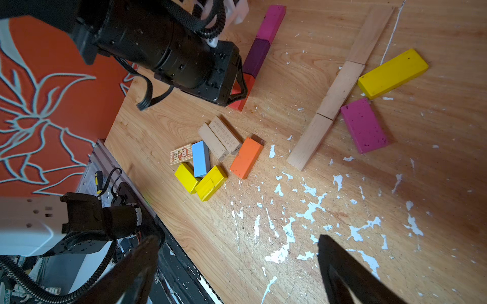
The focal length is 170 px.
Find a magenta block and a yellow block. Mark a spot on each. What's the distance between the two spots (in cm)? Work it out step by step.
Magenta block: pixel (364, 126), depth ≈ 20.9 cm
Yellow block: pixel (392, 74), depth ≈ 20.6 cm
Difference in the image plane ≈ 6.6 cm
Depth difference = 20.9 - 20.6 = 0.3 cm
Total distance = √(difference in the image plane² + depth difference²) = √(6.6² + 0.3²) = 6.6 cm
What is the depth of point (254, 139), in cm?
28.8
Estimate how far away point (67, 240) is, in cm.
26.0
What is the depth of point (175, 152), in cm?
35.4
